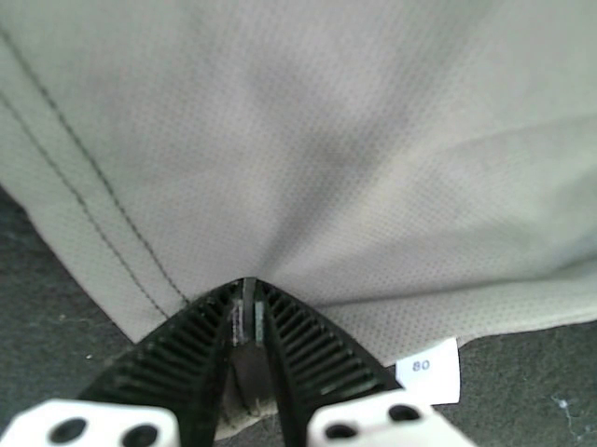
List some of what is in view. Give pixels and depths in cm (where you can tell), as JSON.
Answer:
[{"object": "grey shirt", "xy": [307, 140], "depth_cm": 11.8}, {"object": "small white size tag", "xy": [426, 369]}]

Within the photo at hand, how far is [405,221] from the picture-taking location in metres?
0.13

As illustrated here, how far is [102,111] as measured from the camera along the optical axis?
111 mm

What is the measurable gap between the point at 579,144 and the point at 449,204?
4.3cm

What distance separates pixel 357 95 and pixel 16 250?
11.4cm

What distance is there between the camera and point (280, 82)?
0.367 feet

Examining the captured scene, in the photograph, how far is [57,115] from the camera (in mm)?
114

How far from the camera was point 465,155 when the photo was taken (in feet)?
0.40

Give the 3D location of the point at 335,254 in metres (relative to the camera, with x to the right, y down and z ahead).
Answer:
(0.014, 0.011, 0.129)

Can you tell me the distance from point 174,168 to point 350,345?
0.07m

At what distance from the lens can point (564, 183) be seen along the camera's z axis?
0.13m

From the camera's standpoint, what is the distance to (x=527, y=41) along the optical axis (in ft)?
0.37

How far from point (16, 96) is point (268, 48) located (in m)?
0.07

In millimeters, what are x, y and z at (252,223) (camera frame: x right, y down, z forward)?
(-11, 2, 125)

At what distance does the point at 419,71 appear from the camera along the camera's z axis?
113 mm
